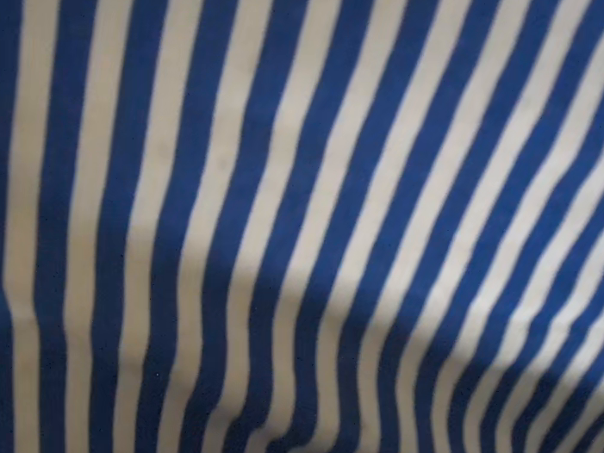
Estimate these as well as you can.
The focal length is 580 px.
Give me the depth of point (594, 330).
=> 13.7cm
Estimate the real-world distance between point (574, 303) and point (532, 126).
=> 4.0cm
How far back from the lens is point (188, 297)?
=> 10.8cm
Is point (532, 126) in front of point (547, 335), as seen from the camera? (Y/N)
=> Y
